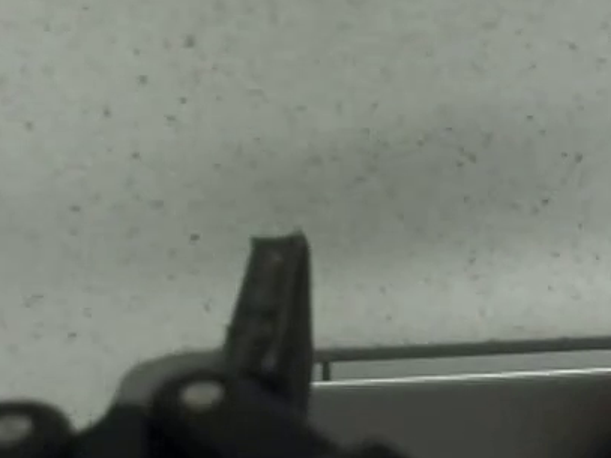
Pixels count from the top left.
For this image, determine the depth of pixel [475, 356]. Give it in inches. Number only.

13.6

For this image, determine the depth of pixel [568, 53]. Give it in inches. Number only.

11.6

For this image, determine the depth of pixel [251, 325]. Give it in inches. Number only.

5.3

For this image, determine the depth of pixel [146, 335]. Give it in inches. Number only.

13.4

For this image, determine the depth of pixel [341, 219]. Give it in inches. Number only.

12.6

